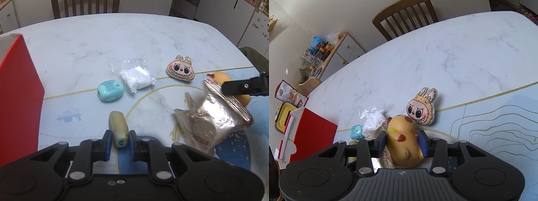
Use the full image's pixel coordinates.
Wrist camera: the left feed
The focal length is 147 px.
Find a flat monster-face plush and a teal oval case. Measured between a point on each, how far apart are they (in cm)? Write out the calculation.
Flat monster-face plush: pixel (181, 69), depth ≈ 24.3 cm
Teal oval case: pixel (110, 91), depth ≈ 20.4 cm
Offset across the image ≈ 12.8 cm
Depth offset = 24.3 - 20.4 = 3.9 cm
Straight-line distance = √(offset across the image² + depth offset²) = √(12.8² + 3.9²) = 13.4 cm
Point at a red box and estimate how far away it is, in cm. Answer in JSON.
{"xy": [12, 91], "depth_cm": 11.7}
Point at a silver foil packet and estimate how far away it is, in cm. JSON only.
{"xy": [213, 120], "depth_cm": 14.6}
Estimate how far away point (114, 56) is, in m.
0.282
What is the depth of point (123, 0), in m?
0.941
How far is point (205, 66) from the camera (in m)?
0.301
